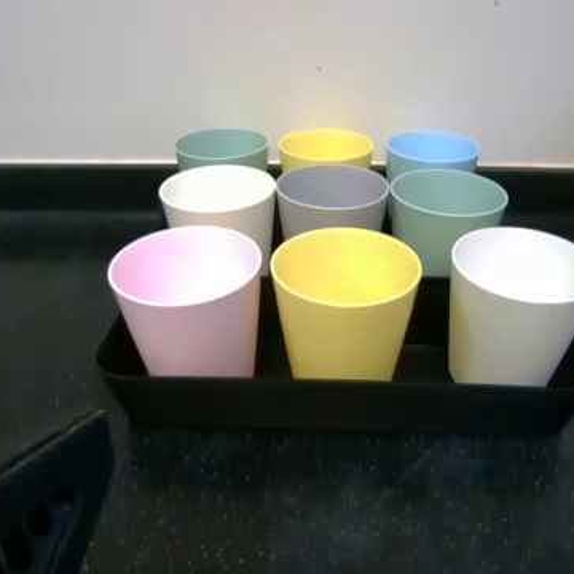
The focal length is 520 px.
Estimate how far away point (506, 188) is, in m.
0.481
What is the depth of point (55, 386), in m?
0.304
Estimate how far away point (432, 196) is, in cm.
35.6
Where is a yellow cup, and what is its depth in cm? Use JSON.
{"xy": [346, 271], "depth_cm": 29.0}
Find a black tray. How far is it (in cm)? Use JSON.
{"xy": [416, 404], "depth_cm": 25.8}
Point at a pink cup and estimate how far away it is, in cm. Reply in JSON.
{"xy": [184, 273], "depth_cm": 28.0}
